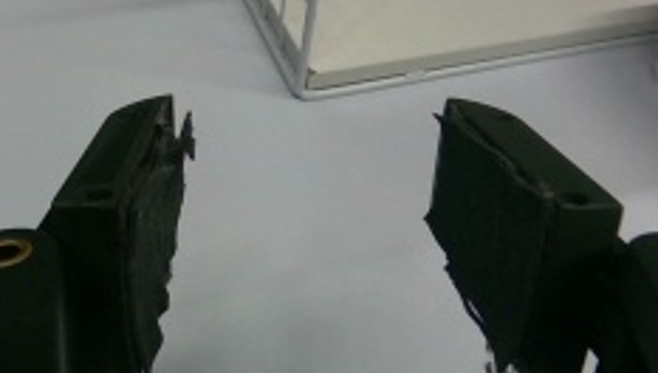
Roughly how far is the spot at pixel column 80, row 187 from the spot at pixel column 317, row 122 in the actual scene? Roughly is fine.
Roughly 183mm in a straight line.
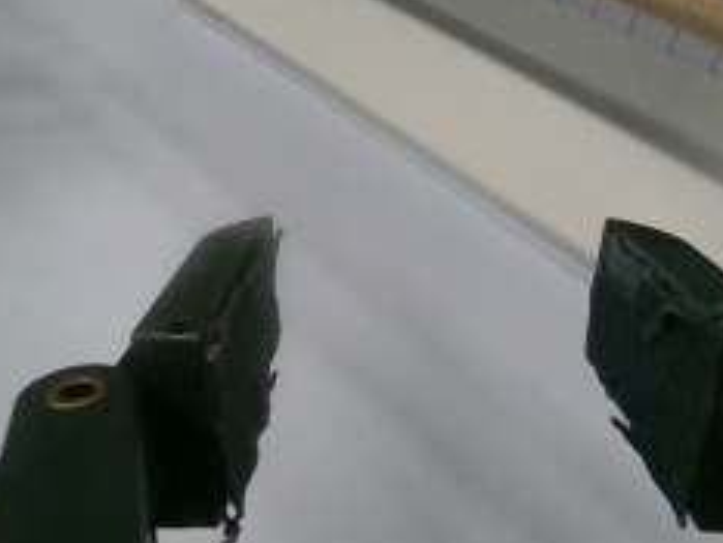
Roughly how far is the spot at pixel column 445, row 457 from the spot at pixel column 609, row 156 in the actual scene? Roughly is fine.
Roughly 168mm in a straight line.
